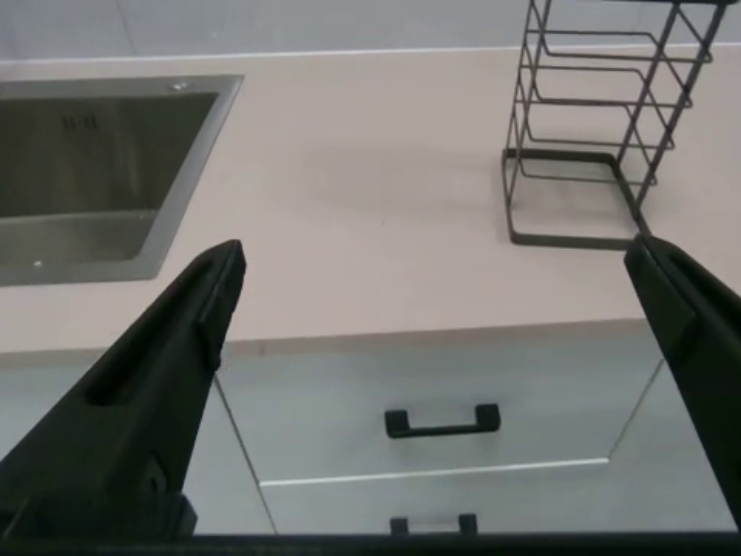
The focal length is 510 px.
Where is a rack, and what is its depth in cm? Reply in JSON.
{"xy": [592, 64], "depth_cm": 74.1}
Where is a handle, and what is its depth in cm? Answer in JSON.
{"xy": [488, 411], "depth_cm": 42.9}
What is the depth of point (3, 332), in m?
0.344
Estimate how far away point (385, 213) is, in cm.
44.5
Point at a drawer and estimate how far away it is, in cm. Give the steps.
Location: (309, 400)
Opposite edges: (236, 421), (641, 393)
Span in pixels = √((641 - 236)² + (421 - 393)²) = 406 px
Physical span ≈ 34.3 cm
Distance = focal length × physical span / span in pixels = 510 × 34.3 / 406 = 43.1 cm
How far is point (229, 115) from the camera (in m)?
0.600
